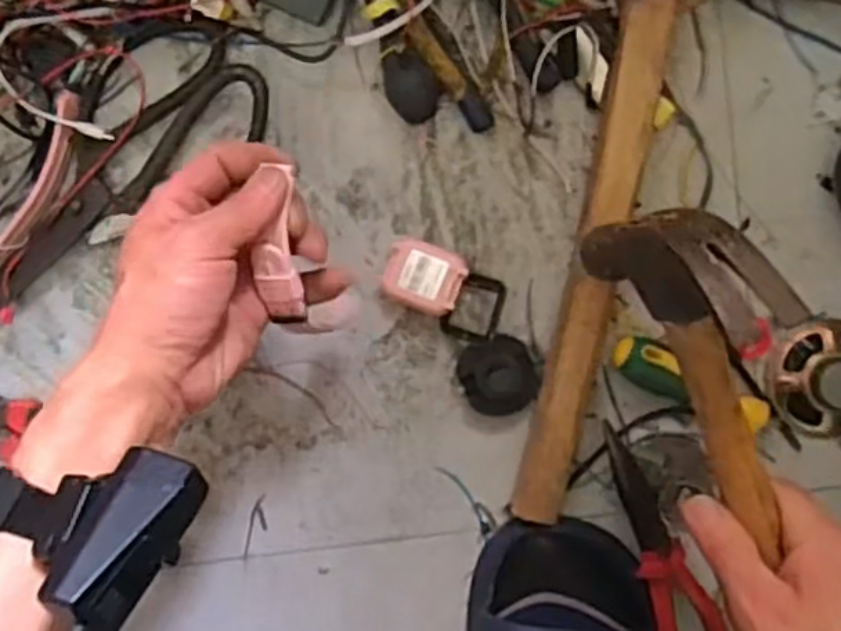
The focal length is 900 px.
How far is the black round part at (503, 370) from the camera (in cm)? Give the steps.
Edge pixels: (454, 375), (541, 375)
Actual span ≈ 5.4 cm
Span in pixels = 541 - 454 = 87 px
Depth = focal length * actual span / span in pixels = 900 * 5.4 / 87 = 55.9 cm
